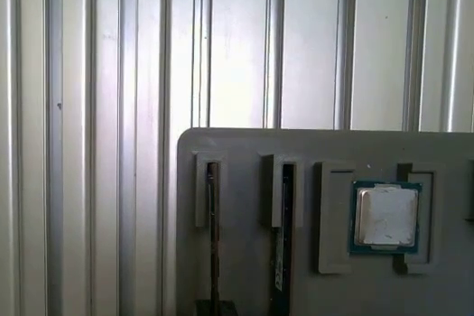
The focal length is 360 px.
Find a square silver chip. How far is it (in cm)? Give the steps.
Pixel: (387, 207)
Opposite edges: (384, 248), (388, 184)
Apparent size = √((388 − 384)² + (248 − 184)²) = 64 px
True size ≈ 3.2 cm
Depth = focal length × true size ÷ apparent size = 360 × 3.2 ÷ 64 = 18.0 cm
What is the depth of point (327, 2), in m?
0.19
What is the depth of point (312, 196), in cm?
18.7
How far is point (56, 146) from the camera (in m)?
0.19
